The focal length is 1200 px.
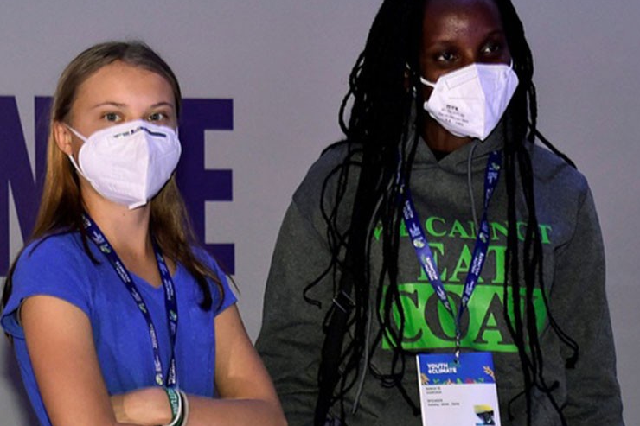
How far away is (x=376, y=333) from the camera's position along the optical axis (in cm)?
231

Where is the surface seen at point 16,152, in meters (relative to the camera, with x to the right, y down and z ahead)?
(-1.01, -0.20, 3.97)

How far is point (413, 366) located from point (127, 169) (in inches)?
25.8

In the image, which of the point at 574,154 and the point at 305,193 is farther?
the point at 574,154

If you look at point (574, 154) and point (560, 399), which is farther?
point (574, 154)

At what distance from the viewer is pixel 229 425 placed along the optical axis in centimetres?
215

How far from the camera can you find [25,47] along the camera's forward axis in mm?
3983

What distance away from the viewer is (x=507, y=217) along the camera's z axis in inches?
94.1

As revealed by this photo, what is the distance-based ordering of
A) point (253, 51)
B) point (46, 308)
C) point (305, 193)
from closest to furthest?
point (46, 308) → point (305, 193) → point (253, 51)

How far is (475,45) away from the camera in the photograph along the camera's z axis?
2.33 m

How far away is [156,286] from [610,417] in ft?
3.15

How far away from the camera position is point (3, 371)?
394 centimetres

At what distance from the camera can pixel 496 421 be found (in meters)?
2.27

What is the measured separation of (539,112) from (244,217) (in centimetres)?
113

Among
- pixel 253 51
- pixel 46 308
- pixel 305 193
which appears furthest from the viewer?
pixel 253 51

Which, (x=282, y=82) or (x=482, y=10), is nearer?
(x=482, y=10)

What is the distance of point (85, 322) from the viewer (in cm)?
205

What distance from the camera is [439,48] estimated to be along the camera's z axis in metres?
2.36

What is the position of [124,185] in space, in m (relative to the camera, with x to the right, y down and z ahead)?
(-0.36, -0.05, 2.23)

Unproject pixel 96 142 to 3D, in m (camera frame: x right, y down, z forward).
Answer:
(-0.42, -0.13, 2.23)

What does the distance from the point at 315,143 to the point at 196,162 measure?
1.39ft

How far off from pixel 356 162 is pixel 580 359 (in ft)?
1.99

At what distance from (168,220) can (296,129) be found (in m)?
1.82
